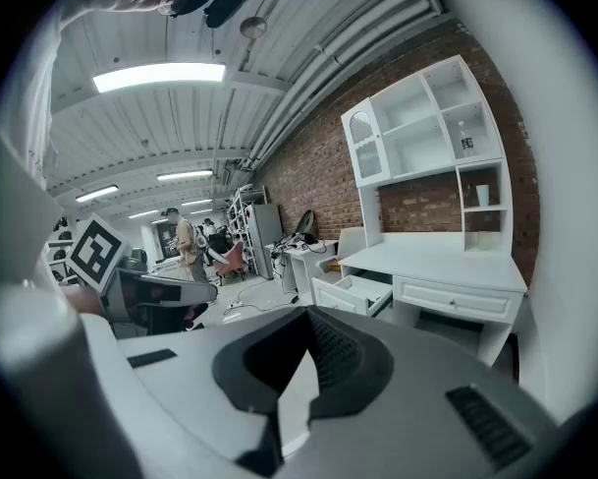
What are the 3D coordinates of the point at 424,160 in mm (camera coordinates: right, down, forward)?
(910, -567, 803)

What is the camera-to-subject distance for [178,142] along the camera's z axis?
2.017 metres

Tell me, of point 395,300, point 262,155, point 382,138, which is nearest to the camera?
point 395,300

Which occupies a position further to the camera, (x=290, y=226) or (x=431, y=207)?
(x=290, y=226)

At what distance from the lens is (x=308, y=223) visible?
6.813 feet

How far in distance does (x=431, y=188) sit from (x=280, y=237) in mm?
2575

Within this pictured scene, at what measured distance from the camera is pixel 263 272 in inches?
118.15

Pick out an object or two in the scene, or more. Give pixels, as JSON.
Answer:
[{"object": "drawer", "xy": [356, 292]}, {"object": "person", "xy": [187, 244]}]

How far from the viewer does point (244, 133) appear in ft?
7.975

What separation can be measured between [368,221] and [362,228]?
1.033ft

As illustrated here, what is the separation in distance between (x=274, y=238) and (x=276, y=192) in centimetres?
96.5

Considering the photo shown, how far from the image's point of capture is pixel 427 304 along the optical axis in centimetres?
53.8

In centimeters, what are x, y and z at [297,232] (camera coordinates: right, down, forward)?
(-2.9, -10.0, 217.4)

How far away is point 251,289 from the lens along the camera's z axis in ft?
8.485

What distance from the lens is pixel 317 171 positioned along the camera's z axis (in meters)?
1.886

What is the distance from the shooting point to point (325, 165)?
1746 mm

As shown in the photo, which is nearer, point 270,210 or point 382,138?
point 382,138

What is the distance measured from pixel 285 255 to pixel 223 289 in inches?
71.90
